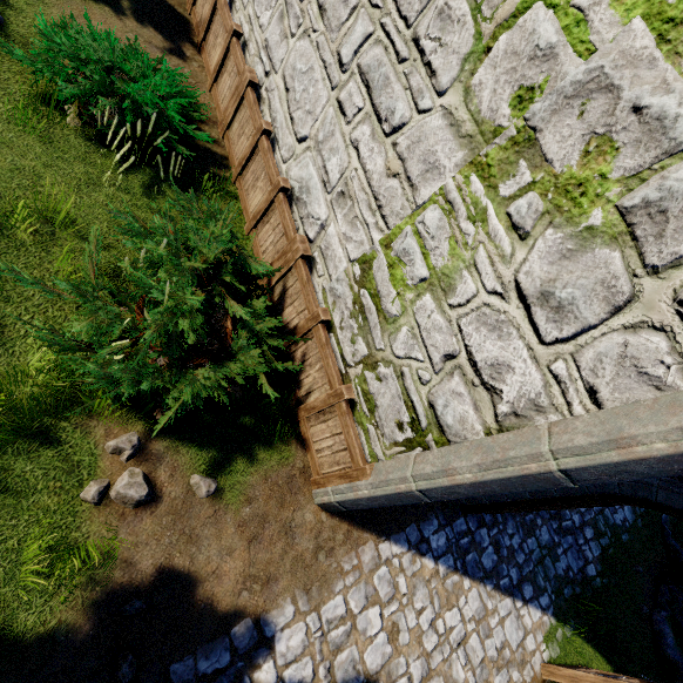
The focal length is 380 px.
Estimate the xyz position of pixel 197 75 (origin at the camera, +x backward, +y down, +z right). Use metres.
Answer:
(-6.74, -4.72, -2.56)

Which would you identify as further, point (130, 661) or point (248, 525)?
point (248, 525)

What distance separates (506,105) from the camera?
3.09 meters

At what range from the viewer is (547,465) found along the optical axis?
107 inches

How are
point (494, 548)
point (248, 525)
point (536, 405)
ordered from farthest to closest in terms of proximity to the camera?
point (494, 548) > point (248, 525) > point (536, 405)

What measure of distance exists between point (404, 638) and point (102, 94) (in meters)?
7.98

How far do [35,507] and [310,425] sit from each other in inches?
114

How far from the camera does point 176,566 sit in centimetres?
367

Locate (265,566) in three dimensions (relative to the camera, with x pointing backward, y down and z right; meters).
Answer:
(-4.17, 2.54, -0.86)

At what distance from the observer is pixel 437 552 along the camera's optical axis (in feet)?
18.9

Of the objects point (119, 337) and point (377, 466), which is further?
point (377, 466)

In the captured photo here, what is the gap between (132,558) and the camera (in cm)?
348

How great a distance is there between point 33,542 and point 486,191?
15.9ft

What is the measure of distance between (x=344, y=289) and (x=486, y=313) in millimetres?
1843

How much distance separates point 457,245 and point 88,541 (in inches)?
168

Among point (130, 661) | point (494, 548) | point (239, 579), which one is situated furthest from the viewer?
point (494, 548)

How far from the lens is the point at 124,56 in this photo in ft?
16.6

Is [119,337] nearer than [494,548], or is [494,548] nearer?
[119,337]

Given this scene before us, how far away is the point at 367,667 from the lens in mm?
4419

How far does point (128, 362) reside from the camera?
11.5 ft

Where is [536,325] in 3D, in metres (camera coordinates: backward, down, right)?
(-2.94, -0.12, 1.51)

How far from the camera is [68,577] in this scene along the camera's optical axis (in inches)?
125

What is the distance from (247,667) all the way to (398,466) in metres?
2.51
